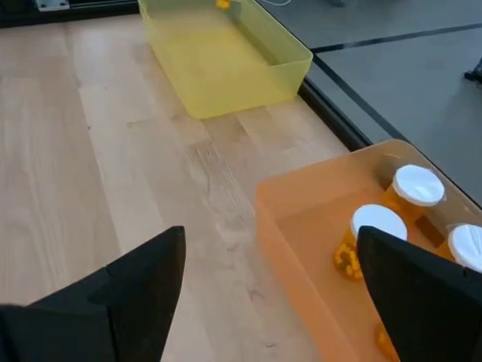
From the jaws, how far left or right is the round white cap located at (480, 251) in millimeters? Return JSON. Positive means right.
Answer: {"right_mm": 182}
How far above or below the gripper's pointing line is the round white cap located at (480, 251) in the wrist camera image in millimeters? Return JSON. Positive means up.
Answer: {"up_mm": -87}
